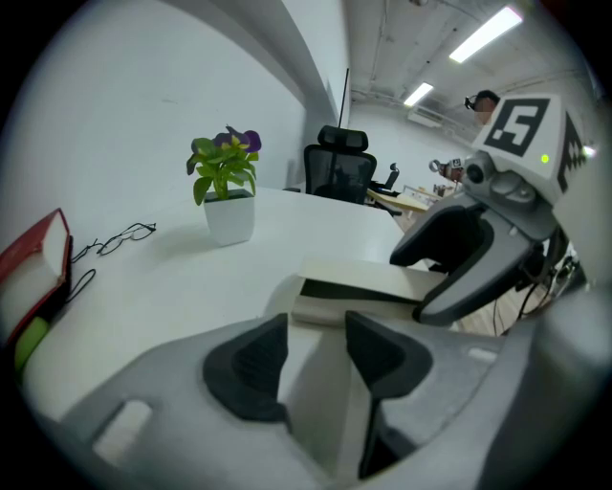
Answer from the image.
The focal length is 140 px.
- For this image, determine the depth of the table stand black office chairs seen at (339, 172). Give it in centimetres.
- ~92 cm
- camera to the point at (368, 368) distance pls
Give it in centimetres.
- ~6 cm
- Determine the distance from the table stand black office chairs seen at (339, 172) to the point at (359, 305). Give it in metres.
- ~0.98 m
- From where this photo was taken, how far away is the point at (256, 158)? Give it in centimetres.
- ~18 cm
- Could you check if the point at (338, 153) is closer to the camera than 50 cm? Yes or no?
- no
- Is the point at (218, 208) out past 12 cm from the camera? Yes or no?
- yes
